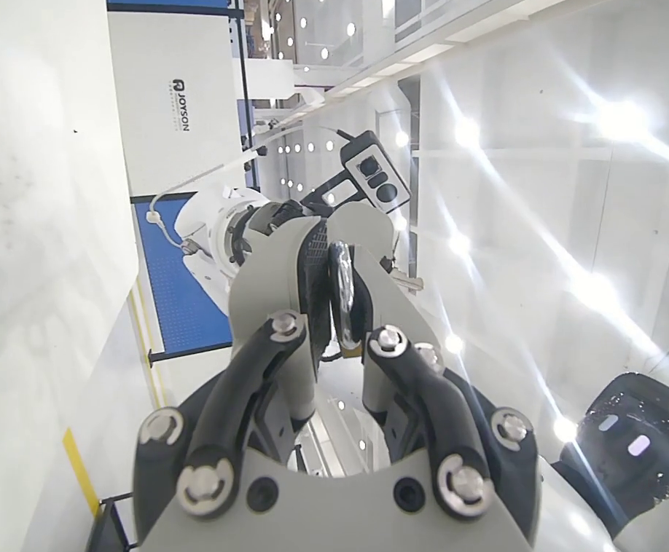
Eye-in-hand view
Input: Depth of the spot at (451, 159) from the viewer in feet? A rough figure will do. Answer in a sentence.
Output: I'd say 16 feet.
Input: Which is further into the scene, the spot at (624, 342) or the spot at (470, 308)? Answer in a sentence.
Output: The spot at (470, 308) is further away.
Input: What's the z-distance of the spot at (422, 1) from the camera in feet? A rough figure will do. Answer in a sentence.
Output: The depth is 14 feet.
